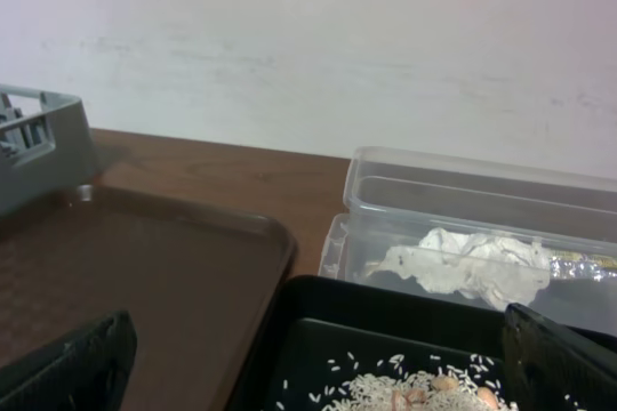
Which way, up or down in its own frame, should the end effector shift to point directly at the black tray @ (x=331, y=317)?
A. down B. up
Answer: A. down
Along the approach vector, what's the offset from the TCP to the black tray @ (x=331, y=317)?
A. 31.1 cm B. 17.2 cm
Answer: B. 17.2 cm
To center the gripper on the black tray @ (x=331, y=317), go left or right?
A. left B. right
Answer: B. right
